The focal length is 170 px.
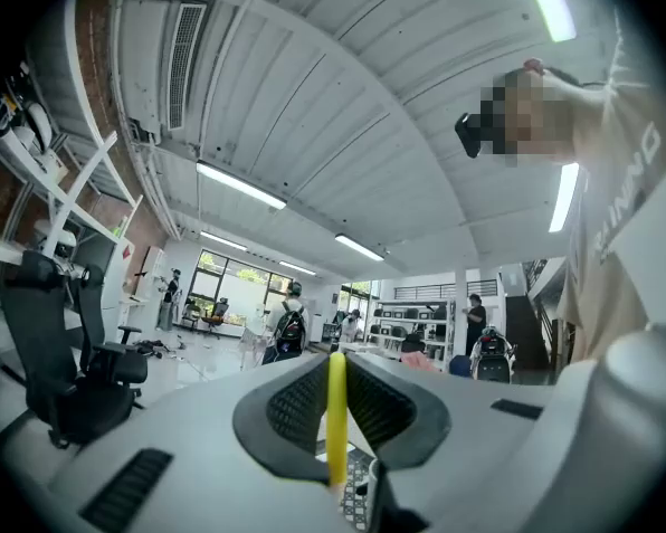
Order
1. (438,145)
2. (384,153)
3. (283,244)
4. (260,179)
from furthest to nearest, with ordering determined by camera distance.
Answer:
(283,244), (260,179), (384,153), (438,145)

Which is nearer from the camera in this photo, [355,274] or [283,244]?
[283,244]

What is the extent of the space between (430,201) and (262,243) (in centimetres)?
366.2

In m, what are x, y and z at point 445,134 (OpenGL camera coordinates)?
(1.052, 1.254, -1.176)

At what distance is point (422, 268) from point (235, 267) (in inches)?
218.65

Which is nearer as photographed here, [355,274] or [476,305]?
[476,305]

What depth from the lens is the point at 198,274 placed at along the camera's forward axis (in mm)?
4315

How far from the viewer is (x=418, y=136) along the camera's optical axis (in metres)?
1.12

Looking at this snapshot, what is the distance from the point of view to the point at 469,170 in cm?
142.7

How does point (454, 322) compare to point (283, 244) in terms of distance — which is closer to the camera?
point (454, 322)

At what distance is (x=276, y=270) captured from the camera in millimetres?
5371

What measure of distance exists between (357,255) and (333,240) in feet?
2.67

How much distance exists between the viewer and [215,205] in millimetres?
2890

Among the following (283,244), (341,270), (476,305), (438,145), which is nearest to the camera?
(438,145)

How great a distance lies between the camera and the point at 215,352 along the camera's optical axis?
3.01 meters

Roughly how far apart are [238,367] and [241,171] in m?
3.37

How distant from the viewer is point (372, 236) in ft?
10.70

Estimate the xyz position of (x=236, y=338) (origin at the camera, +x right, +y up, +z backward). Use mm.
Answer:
(-3105, -2284, -4734)

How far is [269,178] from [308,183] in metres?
0.57

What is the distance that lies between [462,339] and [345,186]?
3.76 metres

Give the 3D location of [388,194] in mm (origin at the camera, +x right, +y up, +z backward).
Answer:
(755, 986, -2154)

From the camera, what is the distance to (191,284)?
4.16m

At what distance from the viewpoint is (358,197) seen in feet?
7.60
